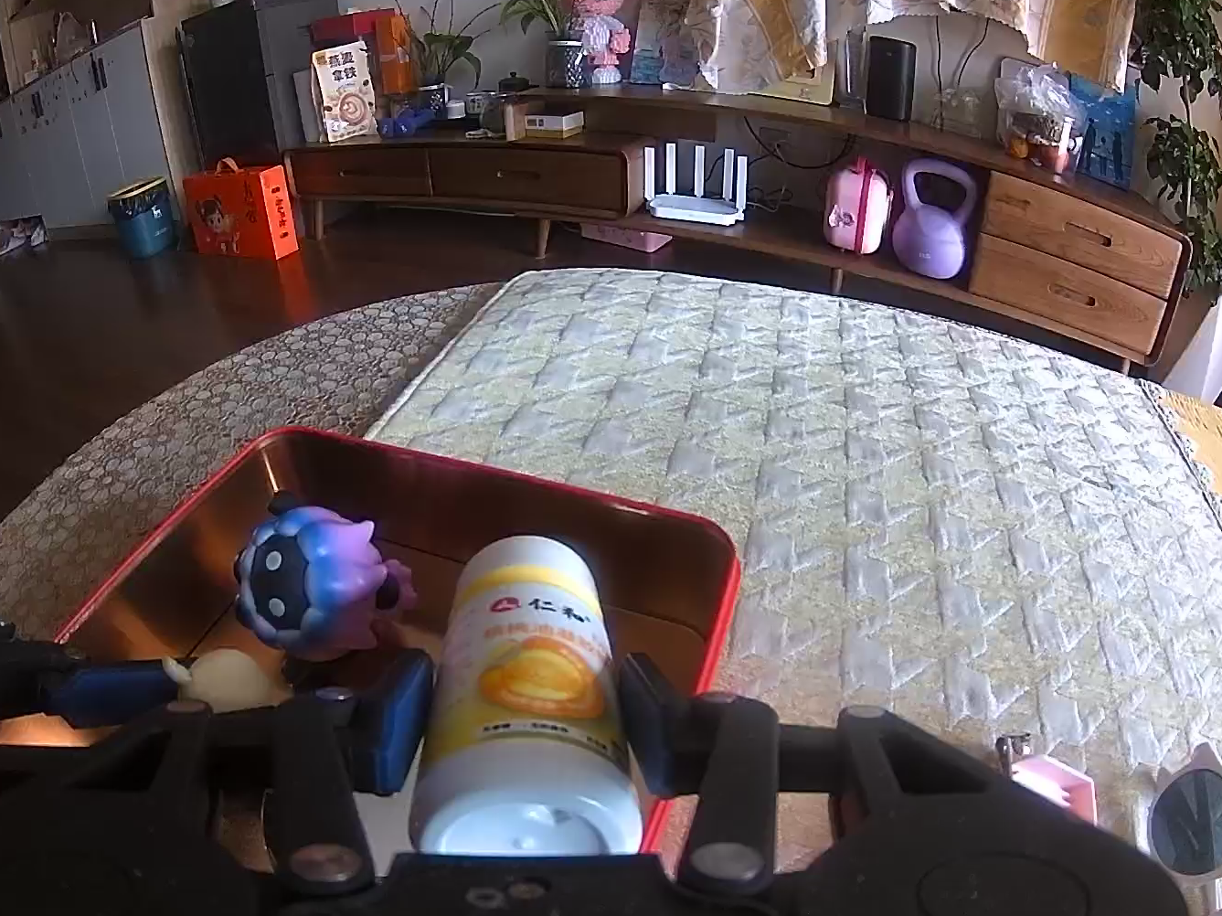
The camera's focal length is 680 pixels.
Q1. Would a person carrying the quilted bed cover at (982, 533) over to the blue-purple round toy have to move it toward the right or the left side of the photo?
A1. Left

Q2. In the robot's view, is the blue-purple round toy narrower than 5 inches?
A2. Yes

